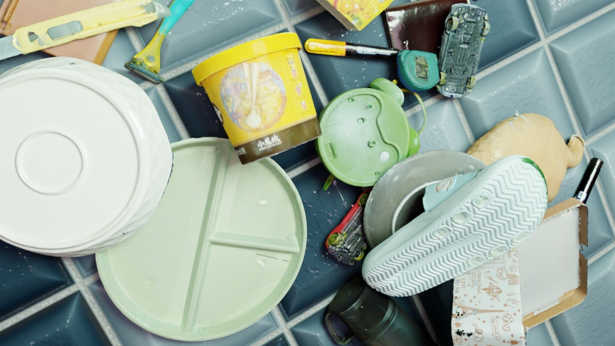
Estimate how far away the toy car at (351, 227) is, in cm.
69.5
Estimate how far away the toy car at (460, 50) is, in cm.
71.6
